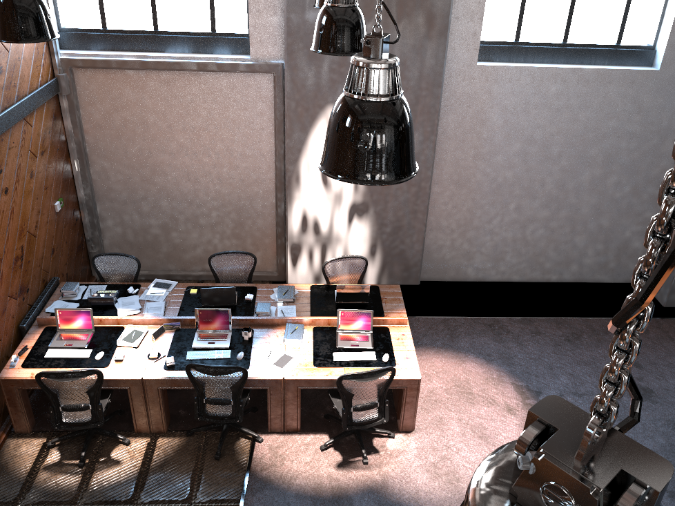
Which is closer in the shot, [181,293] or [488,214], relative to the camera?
[181,293]

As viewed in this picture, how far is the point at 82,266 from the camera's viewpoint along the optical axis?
330 inches

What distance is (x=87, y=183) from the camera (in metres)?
8.11

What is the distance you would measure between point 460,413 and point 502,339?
61.0 inches

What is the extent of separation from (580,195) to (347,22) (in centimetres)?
533

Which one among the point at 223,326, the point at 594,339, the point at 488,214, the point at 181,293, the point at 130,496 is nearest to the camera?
the point at 130,496

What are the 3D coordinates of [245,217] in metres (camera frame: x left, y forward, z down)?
(1.28, 8.51, -0.50)

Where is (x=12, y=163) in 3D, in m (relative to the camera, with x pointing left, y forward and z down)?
(3.38, 6.36, -0.93)

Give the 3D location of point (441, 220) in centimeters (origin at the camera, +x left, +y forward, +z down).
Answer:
(-147, 865, -46)

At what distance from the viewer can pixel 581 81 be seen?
25.4 feet

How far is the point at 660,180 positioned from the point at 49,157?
800 cm

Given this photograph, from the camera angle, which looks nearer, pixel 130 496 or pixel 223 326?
pixel 130 496

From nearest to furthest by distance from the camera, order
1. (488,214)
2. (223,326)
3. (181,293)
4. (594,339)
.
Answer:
(223,326)
(181,293)
(594,339)
(488,214)

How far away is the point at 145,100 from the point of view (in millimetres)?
7669

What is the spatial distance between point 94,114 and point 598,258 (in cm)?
728

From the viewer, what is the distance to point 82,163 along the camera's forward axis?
26.1 feet

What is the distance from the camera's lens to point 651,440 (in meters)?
6.46

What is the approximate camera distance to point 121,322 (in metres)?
6.67

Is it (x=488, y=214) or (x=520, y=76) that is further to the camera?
(x=488, y=214)

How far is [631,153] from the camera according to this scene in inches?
325

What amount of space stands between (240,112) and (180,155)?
1005mm

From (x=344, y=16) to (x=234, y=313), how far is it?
3.68 meters

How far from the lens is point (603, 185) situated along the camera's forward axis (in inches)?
334
